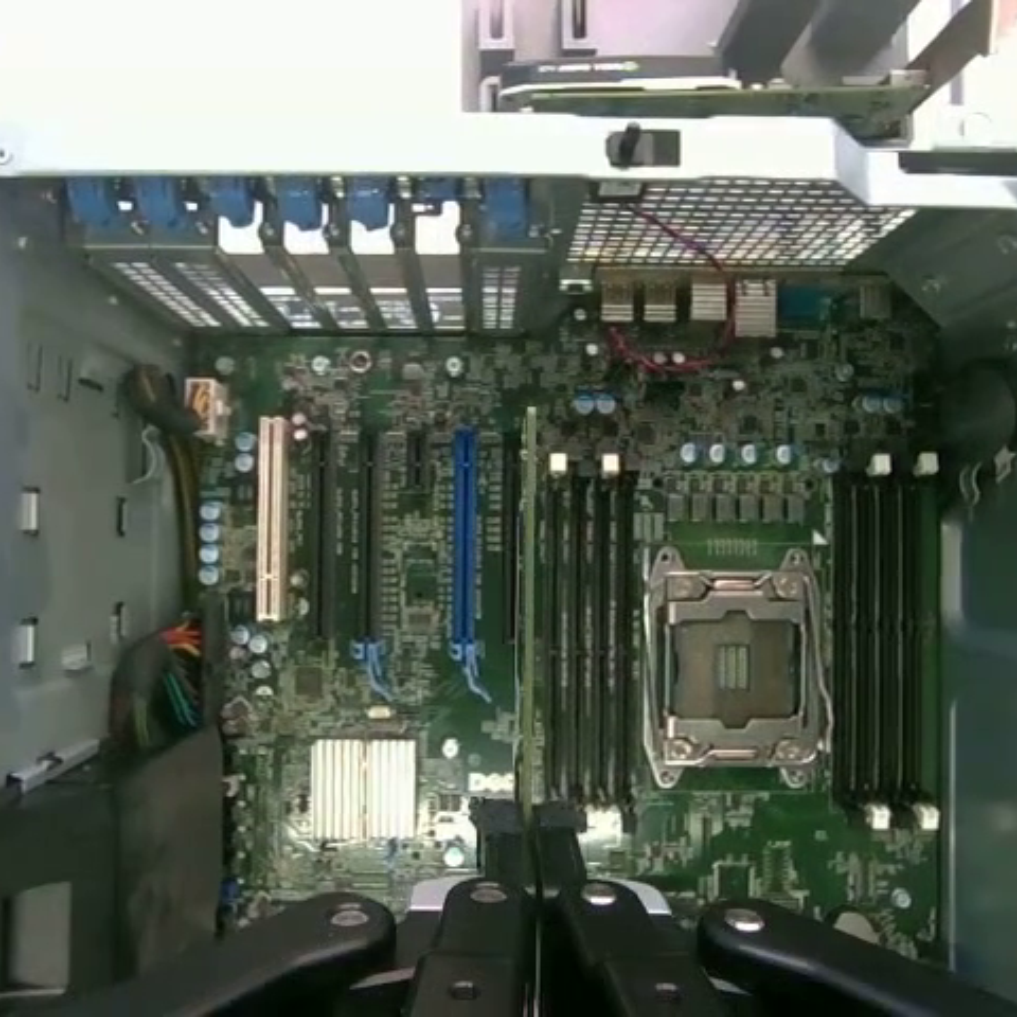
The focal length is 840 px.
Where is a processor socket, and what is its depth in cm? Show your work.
Location: (736, 693)
Opposite edges: (737, 573), (737, 765)
Size in pixels = 765 - 573 = 192 px
True size ≈ 8.2 cm
Distance = focal length · true size / size in pixels = 840 · 8.2 / 192 = 35.9 cm
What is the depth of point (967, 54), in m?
0.277
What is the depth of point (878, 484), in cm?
36.0
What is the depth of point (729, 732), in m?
0.355
